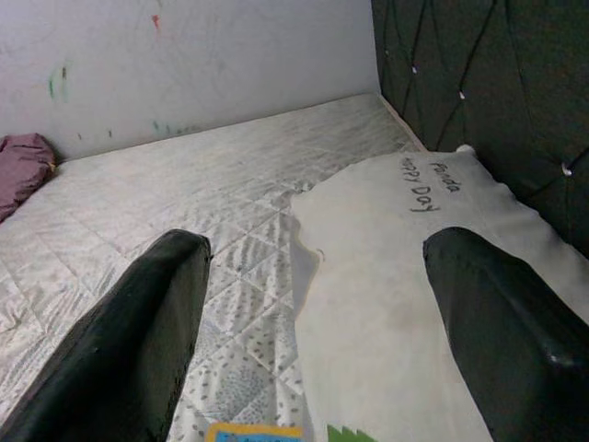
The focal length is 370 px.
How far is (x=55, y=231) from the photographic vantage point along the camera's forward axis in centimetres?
98.3

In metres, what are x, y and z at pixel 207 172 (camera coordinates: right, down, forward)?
(-0.253, -0.128, 1.079)

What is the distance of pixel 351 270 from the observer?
0.405m

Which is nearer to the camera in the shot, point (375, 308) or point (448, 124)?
point (375, 308)

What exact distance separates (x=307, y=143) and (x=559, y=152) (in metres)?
0.727

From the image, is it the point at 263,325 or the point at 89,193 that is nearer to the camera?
the point at 263,325

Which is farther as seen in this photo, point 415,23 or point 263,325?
point 415,23

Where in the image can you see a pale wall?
(185, 55)

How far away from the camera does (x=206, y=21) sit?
122.4 cm

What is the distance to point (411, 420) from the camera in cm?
26.8

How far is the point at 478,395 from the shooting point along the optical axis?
0.266 ft

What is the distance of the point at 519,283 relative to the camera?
7.1 cm

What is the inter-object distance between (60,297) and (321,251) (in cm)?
57.3

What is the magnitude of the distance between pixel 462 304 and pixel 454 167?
47.5cm

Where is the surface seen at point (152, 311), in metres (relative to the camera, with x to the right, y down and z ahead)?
(-0.025, 0.016, 0.065)

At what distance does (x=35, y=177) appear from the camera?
4.192 feet

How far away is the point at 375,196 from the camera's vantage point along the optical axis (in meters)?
0.487

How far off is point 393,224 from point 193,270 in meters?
0.365
